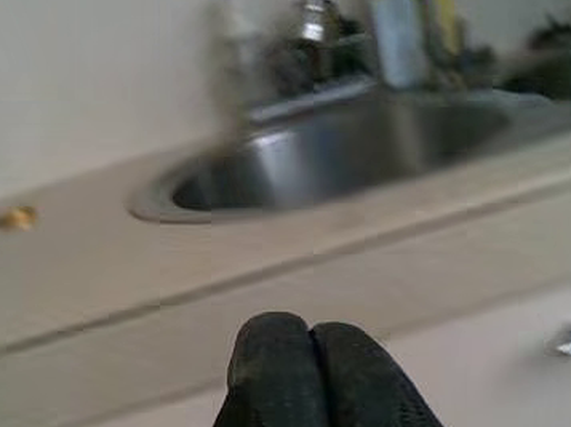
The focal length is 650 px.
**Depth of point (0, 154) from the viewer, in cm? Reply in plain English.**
Point (0, 154) appears at a camera distance of 88.1 cm.

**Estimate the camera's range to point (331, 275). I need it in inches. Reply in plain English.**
The distance from the camera to point (331, 275) is 16.0 in.

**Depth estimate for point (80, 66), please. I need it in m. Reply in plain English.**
From the viewpoint of this photo, point (80, 66) is 0.875 m away.

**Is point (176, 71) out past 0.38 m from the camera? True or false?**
true

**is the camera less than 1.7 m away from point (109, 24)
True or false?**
true

